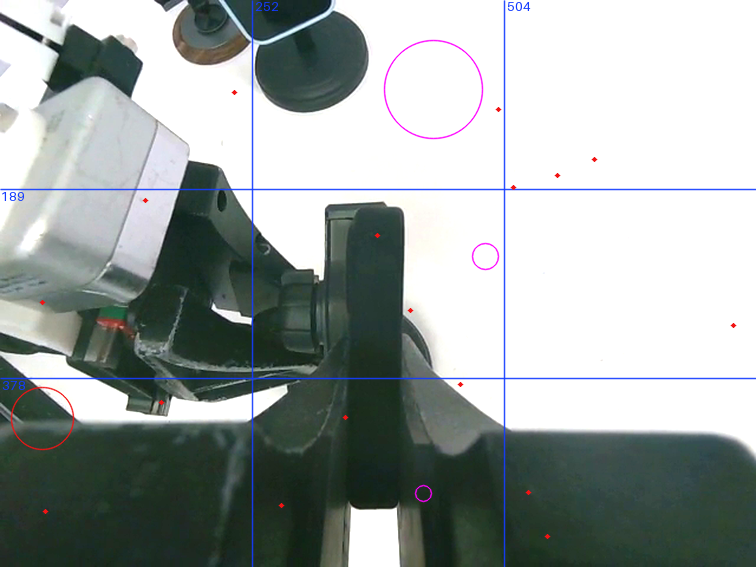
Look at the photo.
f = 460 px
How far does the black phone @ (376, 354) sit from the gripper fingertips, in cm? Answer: 3.8 centimeters
